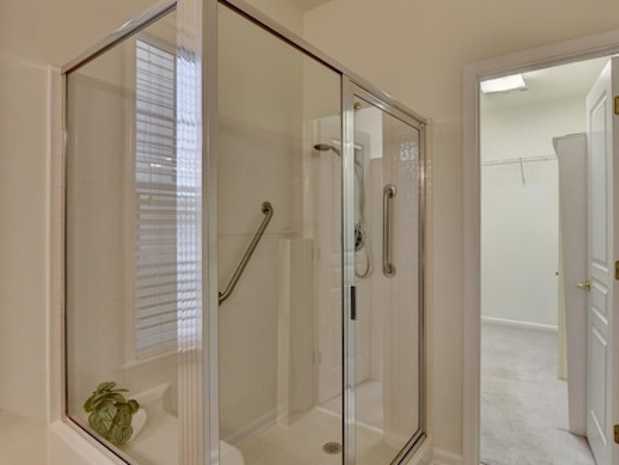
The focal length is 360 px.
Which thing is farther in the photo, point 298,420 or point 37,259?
point 298,420

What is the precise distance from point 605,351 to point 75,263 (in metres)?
2.42

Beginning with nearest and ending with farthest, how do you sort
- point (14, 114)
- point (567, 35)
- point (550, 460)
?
point (14, 114), point (567, 35), point (550, 460)

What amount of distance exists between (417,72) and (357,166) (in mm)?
794

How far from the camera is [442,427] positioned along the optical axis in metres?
2.00

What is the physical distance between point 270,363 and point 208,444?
1.01 m

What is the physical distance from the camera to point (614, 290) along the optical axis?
1607mm

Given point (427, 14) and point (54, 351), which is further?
point (427, 14)

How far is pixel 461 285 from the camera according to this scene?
1.94 m

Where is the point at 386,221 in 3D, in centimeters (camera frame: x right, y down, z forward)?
(45, -6, 208)

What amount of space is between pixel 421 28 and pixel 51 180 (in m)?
2.00

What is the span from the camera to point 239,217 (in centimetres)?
152

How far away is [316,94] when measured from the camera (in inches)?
68.8

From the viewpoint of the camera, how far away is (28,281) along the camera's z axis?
4.47 ft

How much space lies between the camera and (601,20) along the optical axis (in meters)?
1.56

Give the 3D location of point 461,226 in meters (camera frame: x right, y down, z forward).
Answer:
(0.83, -0.03, 1.94)

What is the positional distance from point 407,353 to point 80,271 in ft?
5.43

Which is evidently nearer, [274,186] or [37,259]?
[37,259]

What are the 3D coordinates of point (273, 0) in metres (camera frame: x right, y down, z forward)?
(-0.23, -1.49, 2.37)

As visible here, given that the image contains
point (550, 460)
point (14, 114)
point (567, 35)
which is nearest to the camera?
point (14, 114)

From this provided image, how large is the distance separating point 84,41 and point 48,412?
1.41 m

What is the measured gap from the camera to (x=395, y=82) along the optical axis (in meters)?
2.18

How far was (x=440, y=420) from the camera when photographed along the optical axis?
201 centimetres
